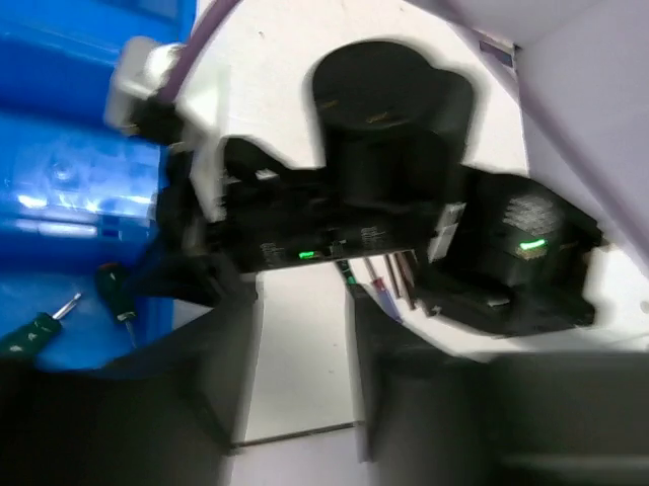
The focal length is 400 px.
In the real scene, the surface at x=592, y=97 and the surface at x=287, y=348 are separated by 0.772 m, point to point.
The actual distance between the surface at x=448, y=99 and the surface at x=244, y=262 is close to 0.137 m.
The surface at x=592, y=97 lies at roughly 0.777 m from the camera.
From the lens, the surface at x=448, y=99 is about 0.151 m away.
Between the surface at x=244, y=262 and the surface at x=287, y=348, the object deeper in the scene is the surface at x=287, y=348.
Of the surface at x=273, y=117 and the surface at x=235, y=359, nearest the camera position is the surface at x=235, y=359.
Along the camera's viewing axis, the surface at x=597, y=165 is 0.760 m out.
